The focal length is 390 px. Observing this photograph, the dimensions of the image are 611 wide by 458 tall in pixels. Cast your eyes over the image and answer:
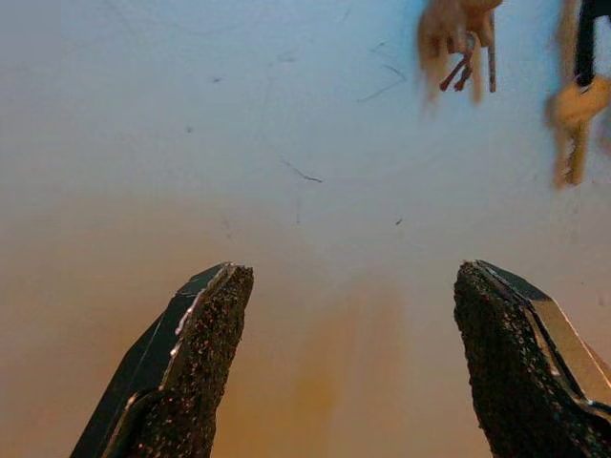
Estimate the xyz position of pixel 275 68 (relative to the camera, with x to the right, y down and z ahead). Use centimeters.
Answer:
(-1.1, -5.4, 13.1)

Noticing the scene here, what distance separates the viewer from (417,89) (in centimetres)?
14.3

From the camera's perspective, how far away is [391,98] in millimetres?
142

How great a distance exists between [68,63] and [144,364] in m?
0.100

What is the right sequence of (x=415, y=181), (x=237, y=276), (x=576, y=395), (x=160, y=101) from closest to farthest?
(x=576, y=395) < (x=237, y=276) < (x=160, y=101) < (x=415, y=181)

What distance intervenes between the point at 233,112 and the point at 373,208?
66mm

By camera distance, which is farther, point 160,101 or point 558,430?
point 160,101

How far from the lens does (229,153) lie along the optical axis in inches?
5.46

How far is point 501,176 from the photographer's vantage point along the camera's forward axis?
166 mm

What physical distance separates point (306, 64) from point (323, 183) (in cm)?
4.3

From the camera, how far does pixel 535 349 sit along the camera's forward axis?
72mm

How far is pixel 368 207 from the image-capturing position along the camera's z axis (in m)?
0.158

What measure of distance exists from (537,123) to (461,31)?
53 mm

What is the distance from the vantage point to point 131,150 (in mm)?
132

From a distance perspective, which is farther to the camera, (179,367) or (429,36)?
(429,36)

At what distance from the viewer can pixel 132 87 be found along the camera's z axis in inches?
4.90

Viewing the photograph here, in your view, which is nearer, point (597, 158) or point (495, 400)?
point (495, 400)

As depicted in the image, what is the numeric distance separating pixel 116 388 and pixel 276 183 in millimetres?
94

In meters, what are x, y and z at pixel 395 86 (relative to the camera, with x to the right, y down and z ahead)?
(0.031, -0.051, 0.141)

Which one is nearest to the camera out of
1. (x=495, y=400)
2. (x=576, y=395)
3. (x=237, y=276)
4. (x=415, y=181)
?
(x=576, y=395)

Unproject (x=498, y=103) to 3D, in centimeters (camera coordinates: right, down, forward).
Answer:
(7.4, -4.9, 15.2)

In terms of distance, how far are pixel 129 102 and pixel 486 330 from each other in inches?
4.88

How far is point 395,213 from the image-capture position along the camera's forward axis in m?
0.161
